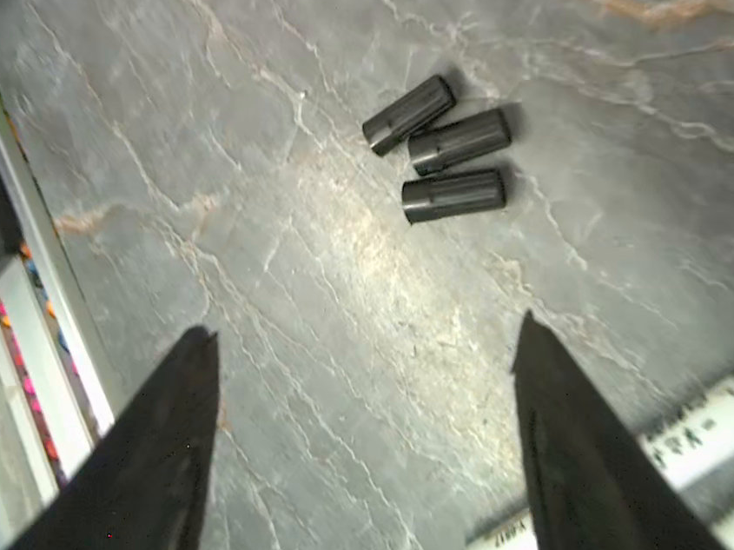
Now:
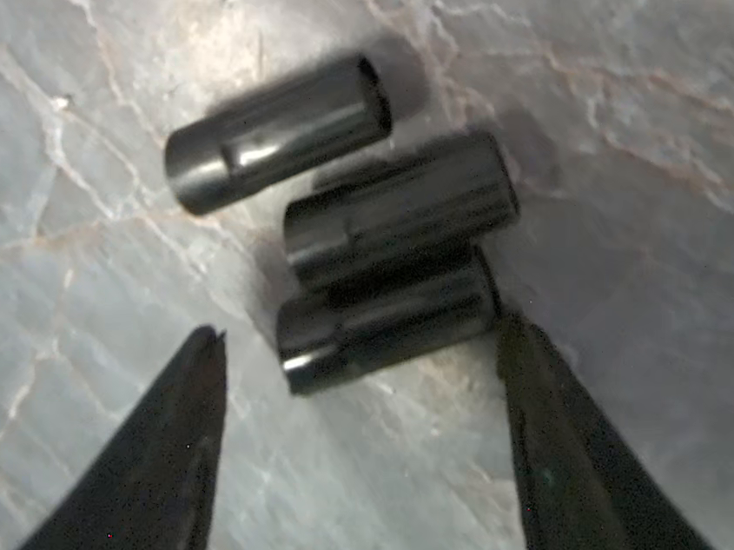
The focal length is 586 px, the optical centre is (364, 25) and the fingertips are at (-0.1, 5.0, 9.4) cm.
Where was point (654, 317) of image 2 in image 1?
[568, 155]
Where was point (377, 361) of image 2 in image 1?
[450, 212]
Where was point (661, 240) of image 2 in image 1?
[564, 115]
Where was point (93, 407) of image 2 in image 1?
[307, 255]
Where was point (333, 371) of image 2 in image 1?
[429, 214]
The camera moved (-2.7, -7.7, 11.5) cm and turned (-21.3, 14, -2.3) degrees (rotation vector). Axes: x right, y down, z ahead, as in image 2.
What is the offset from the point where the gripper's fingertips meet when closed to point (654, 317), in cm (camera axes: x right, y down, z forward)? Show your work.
Match in image 1: (568, 155)
Lens distortion: small
Corrected for the turn = (568, 155) rotated by (21.3, -14, 2.3) degrees = (414, -63)
Disparity in y = -63 - 317 = -380 px
Pixels from centre = -63 - 25 = -88 px
Depth = (focal length × move down - pixels from centre × move ahead) / disparity = (586 × (-7.7) - (-88) × 11.5) / (-380) = (-4512.2 - (-1012)) / (-380) = -3500.2 / (-380) = 9.2 cm
Right of the camera ≈ 4.6 cm
Down from the camera ≈ 4.3 cm
From the fingertips = (right, down, depth) - fingertips = (4.6, 4.3, 9.2) - (-0.1, 5.0, 9.4) = (4.7, -0.7, -0.2) cm
Between the fingers? maybe
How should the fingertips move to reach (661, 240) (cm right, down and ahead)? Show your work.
Match in image 1: (564, 115)
Lens distortion: small
Corrected for the turn = (564, 115) rotated by (21.3, -14, 2.3) degrees = (414, -101)
Disparity in y = -101 - 240 = -341 px
Pixels from centre = -101 - 25 = -126 px
Depth = (focal length × move down - pixels from centre × move ahead) / disparity = (586 × (-7.7) - (-126) × 11.5) / (-341) = (-4512.2 - (-1449)) / (-341) = -3063.2 / (-341) = 9.0 cm
Right of the camera ≈ 4.5 cm
Down from the camera ≈ 3.1 cm
From the fingertips = (right, down, depth) - fingertips = (4.5, 3.1, 9.0) - (-0.1, 5.0, 9.4) = (4.6, -1.9, -0.4) cm
Between the fingers? no
